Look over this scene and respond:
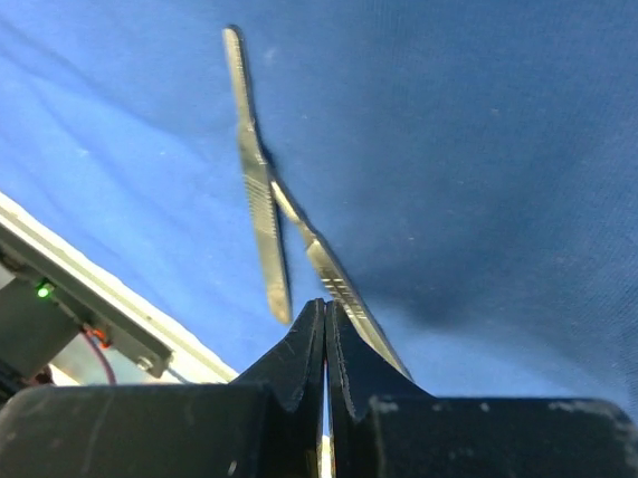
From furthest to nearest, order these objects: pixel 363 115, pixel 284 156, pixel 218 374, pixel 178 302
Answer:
pixel 218 374, pixel 178 302, pixel 284 156, pixel 363 115

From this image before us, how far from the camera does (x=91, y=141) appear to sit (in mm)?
169

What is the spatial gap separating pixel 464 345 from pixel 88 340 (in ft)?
1.173

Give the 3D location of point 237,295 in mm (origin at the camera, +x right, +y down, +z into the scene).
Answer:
(-37, 25, 198)

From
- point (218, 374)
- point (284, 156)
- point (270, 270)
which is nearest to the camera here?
point (284, 156)

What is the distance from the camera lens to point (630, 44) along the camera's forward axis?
0.065 meters

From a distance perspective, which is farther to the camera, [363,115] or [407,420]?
[363,115]

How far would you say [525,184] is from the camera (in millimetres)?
89

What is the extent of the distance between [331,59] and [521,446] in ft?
0.271

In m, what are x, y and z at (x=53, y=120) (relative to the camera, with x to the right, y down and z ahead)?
(-0.104, -0.047, 0.174)

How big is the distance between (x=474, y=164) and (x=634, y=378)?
0.072 m

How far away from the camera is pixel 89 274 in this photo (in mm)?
306

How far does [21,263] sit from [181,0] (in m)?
0.290

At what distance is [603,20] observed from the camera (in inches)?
2.53

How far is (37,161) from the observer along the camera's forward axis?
21.0 cm

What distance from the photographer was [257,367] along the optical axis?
0.275ft

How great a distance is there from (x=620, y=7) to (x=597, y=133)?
0.80 inches

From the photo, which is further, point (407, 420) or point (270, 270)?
point (270, 270)

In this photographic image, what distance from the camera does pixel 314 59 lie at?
0.312 feet

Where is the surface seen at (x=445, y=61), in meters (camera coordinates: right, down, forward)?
(0.023, -0.033, 0.081)

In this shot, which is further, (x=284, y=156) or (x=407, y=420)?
(x=284, y=156)

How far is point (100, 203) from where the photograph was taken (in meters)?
0.206
